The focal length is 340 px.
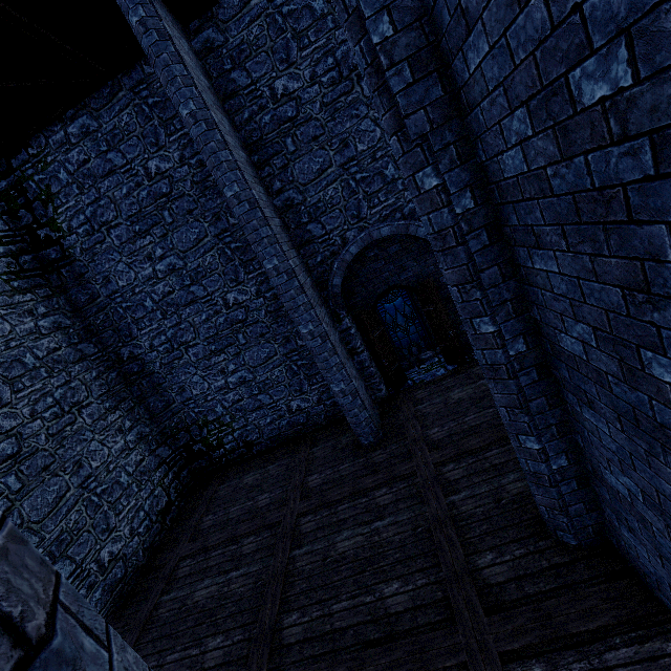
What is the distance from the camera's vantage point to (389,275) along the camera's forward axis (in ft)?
29.8

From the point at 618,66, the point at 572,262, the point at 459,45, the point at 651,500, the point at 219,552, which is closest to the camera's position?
the point at 618,66

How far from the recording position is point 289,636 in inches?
188

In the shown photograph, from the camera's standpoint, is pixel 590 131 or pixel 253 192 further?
pixel 253 192

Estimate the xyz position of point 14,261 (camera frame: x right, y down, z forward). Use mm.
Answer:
(-7745, -1781, 8086)

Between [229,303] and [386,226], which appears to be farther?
[229,303]

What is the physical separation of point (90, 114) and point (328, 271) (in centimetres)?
649

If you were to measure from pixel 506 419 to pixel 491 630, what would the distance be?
236 centimetres

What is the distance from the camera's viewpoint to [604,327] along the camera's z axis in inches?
86.0

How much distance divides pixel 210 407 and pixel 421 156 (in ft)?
29.5

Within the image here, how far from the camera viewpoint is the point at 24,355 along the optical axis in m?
7.39

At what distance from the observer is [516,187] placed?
246 centimetres

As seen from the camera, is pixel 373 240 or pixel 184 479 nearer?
pixel 373 240

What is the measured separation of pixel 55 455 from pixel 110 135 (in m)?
7.26

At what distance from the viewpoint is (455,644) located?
3.81 meters

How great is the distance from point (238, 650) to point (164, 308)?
293 inches

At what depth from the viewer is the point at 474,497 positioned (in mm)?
5402

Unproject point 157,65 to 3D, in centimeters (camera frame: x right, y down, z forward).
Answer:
(-306, -466, 579)

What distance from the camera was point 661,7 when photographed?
3.59ft

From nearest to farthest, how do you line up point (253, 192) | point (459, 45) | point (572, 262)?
point (572, 262)
point (459, 45)
point (253, 192)

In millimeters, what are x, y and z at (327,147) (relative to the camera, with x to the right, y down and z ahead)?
(-179, -4282, 7633)

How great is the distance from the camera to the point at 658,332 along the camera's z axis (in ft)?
5.72

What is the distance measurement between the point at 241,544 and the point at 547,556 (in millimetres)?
5599
